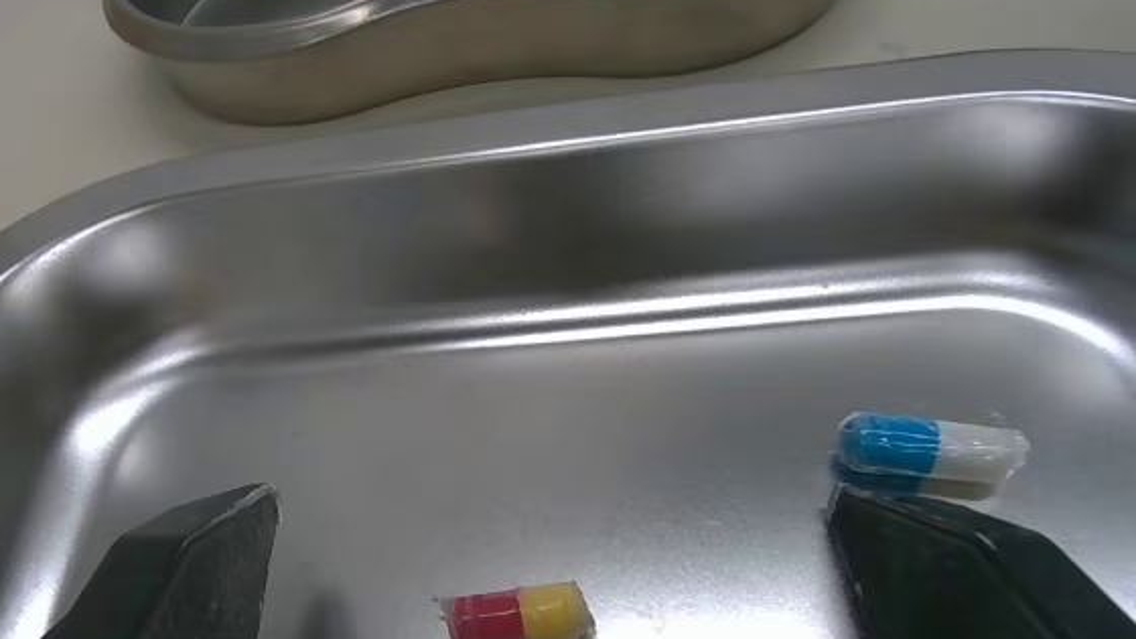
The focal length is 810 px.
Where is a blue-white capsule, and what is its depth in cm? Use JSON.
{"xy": [877, 443], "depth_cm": 10.2}
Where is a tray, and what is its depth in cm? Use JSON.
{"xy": [564, 341], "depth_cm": 12.8}
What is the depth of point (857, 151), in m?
0.116
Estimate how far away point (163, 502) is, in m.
0.124
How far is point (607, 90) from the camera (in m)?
0.156
